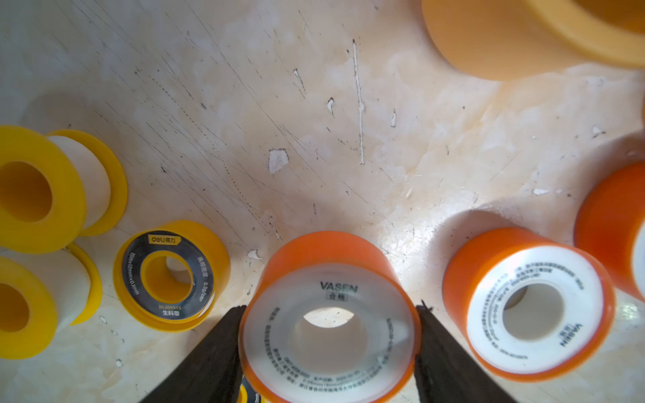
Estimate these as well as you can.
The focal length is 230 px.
Out of the point at column 481, row 384 and the point at column 58, row 51, the one further from the camera is the point at column 58, row 51.
The camera sees the point at column 178, row 93 at a depth of 4.6 inches.
The point at column 218, row 137 appears at a camera distance of 4.8 inches.
The depth at the point at column 511, row 274 is 4.2 inches.
The distance between the lens and the point at column 204, row 115 is 4.7 inches.
